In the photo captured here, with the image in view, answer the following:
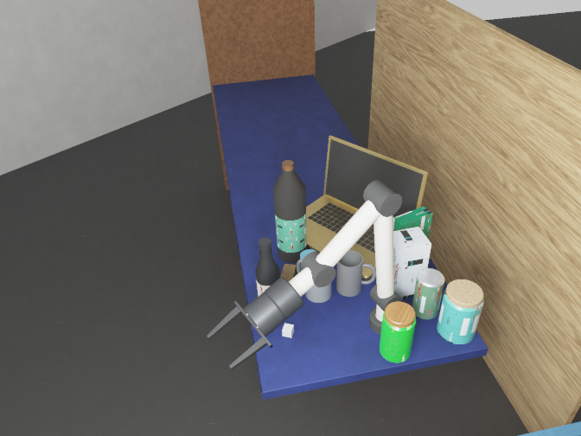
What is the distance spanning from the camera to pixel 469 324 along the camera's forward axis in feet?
3.61

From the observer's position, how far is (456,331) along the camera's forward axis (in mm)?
1120

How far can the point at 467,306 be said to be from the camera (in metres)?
1.07

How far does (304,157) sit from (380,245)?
937 mm

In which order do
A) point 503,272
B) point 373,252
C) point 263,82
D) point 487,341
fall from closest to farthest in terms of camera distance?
point 373,252
point 503,272
point 487,341
point 263,82

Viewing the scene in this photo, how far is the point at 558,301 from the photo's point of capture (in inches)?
54.58

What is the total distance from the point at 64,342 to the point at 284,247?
1236 millimetres

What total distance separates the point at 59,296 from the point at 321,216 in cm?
142.9

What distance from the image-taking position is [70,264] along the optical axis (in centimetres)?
244.8

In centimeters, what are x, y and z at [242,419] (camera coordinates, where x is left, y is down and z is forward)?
(17.2, 72.2, 173.2)

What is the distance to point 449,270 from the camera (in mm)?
2081

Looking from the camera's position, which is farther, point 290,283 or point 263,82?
point 263,82

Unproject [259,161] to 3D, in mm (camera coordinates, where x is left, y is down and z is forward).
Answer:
(119, -222, 1885)

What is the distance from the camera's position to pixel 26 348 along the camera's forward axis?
203.3 centimetres

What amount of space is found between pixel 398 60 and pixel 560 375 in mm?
1531

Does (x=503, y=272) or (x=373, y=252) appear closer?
(x=373, y=252)

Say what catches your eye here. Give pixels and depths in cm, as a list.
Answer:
- bottle [290, 214]: 130.0 cm
- jar [460, 311]: 108.0 cm
- mug [352, 275]: 124.3 cm

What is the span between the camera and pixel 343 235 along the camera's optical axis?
972 mm
